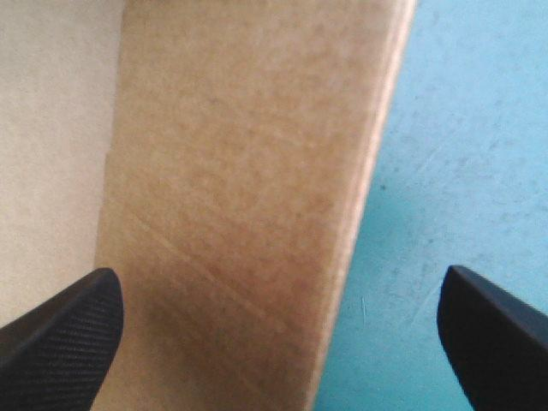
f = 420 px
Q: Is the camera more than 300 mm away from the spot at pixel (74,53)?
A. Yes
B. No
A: B
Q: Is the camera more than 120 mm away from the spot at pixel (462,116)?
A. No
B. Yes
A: B
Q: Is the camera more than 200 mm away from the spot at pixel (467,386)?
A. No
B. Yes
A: A
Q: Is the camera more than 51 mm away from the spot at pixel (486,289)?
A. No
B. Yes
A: B
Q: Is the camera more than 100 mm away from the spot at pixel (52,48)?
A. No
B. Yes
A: B
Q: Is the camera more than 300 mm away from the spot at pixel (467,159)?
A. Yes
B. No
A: B
